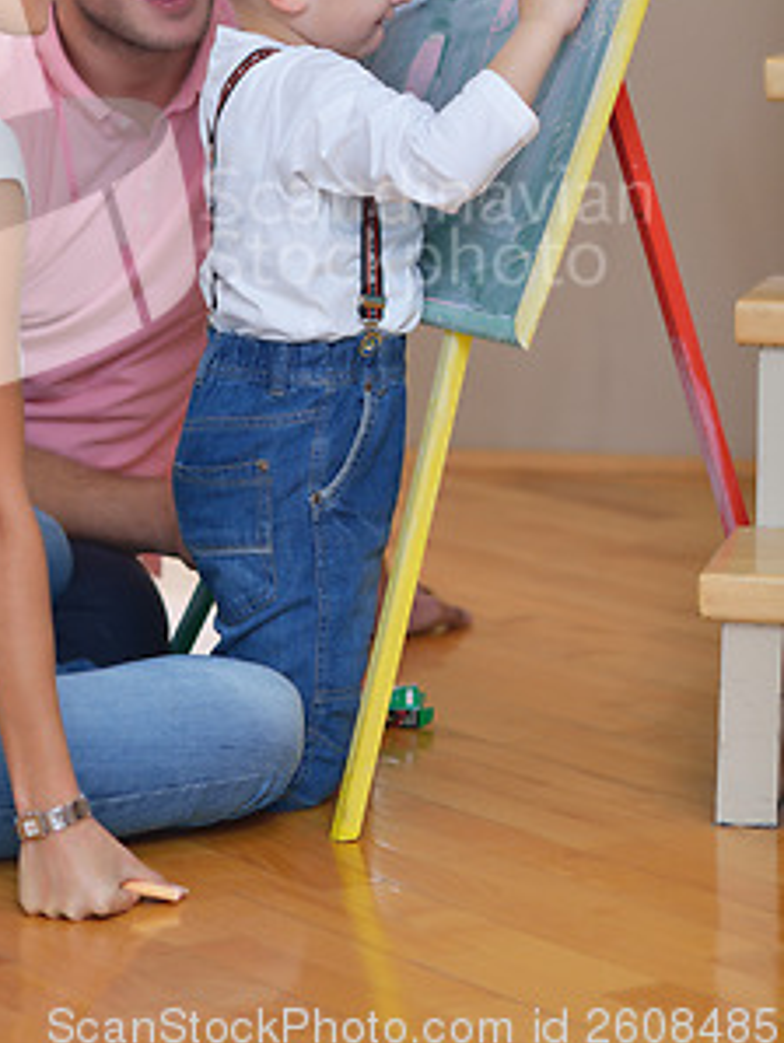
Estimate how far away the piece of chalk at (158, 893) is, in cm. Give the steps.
Endpoints: (123, 889), (186, 896)
True size ≈ 4.9 cm
Size in the image = √((186 - 123)² + (896 - 889)²) = 63 px
Focal length ≈ 3720 px
Depth = focal length × true size / size in the image = 3720 × 4.9 / 63 = 289.3 cm
